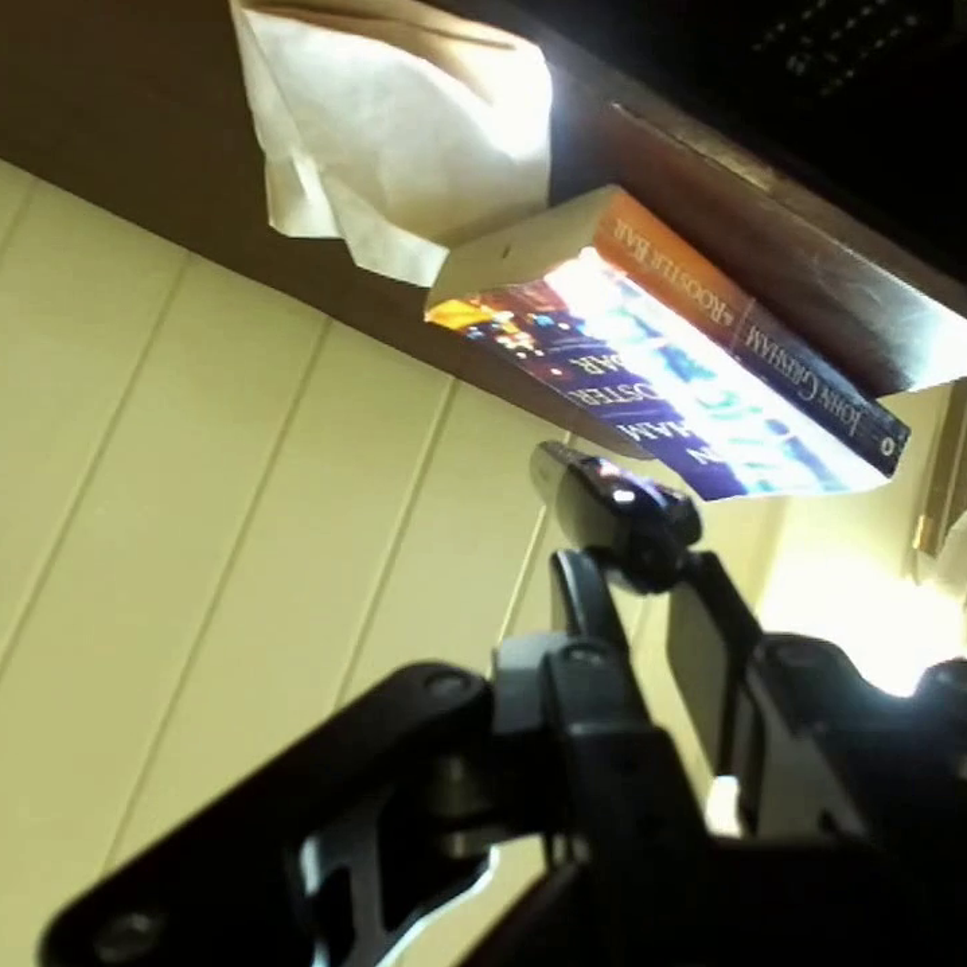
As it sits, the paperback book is 3.4 centimetres tall.
